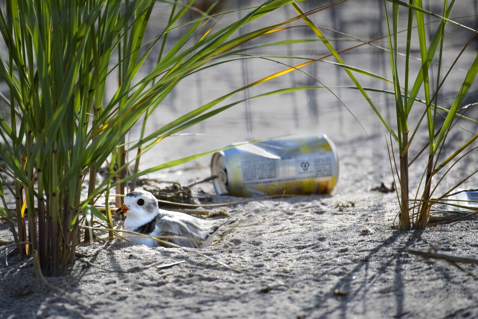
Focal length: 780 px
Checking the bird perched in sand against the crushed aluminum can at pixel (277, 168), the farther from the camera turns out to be the crushed aluminum can.
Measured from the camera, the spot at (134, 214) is 61.3 cm away.
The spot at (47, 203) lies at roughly 50.1 cm from the camera.
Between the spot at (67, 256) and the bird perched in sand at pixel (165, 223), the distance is 12.1 cm.
